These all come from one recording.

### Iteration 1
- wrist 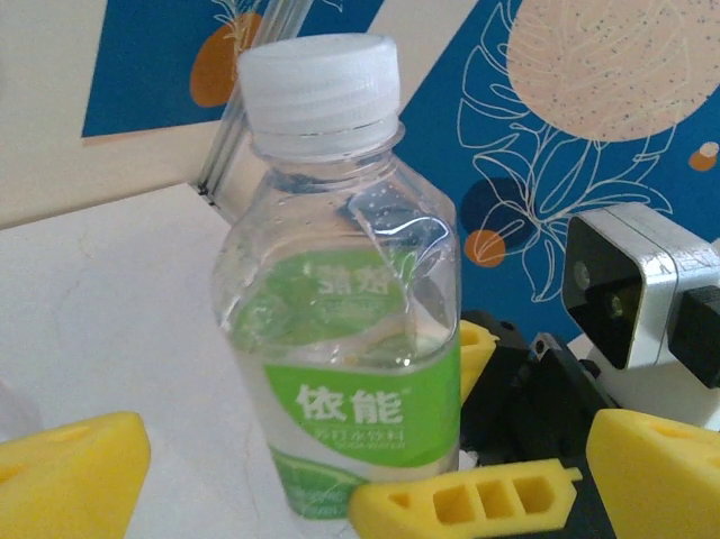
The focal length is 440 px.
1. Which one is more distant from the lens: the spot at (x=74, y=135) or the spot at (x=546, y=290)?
The spot at (x=546, y=290).
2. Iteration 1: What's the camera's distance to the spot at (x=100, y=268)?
60cm.
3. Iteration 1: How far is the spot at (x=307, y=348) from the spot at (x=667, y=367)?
11cm.

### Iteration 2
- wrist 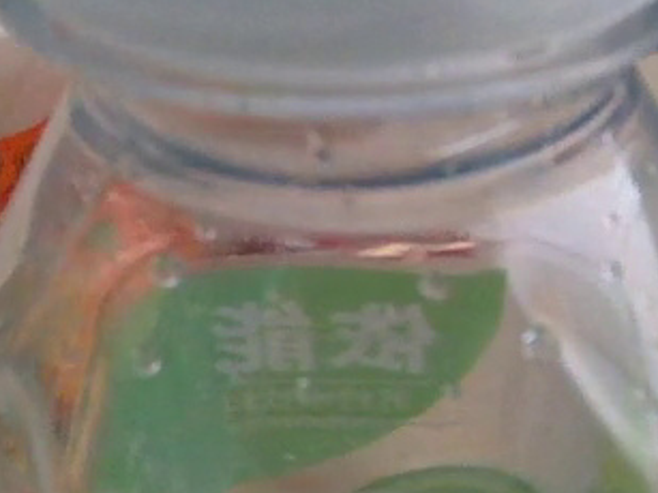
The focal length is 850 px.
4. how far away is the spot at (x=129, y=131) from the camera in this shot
19cm.
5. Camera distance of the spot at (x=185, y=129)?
19cm.

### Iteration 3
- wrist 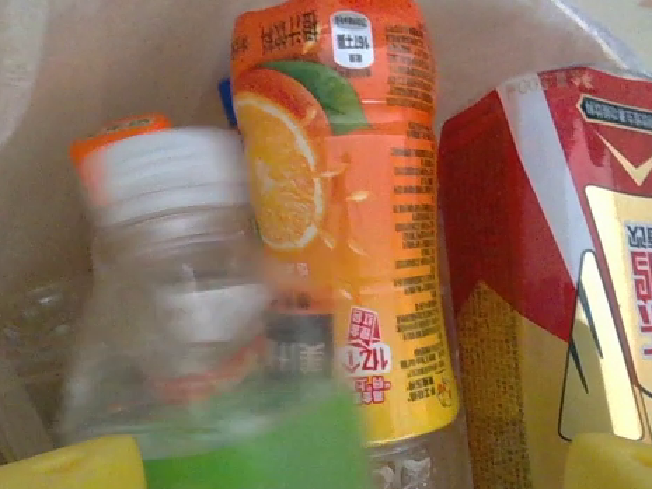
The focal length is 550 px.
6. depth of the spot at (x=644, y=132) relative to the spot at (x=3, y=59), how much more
4cm.
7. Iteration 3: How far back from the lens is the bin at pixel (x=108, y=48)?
16cm.
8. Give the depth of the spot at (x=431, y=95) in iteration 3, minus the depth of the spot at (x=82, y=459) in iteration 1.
9cm.
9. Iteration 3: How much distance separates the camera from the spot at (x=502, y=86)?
17cm.
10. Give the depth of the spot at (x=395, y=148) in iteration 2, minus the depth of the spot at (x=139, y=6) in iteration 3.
5cm.
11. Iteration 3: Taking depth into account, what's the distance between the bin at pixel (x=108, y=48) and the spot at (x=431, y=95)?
9cm.
